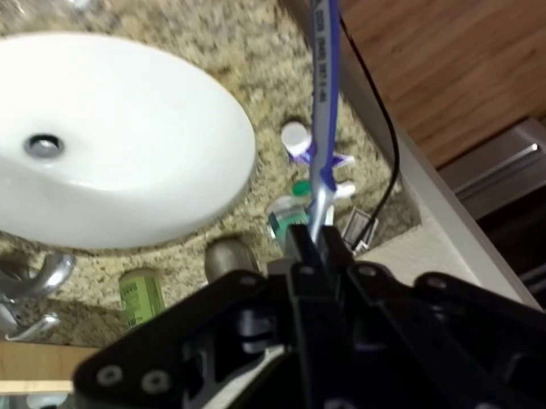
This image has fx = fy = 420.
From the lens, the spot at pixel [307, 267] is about 130 mm away.
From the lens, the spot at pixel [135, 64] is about 387 mm away.
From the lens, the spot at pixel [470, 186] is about 2425 mm away.
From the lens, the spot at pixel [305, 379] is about 75 mm away.
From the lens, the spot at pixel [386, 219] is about 815 mm away.
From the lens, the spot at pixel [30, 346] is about 664 mm away.
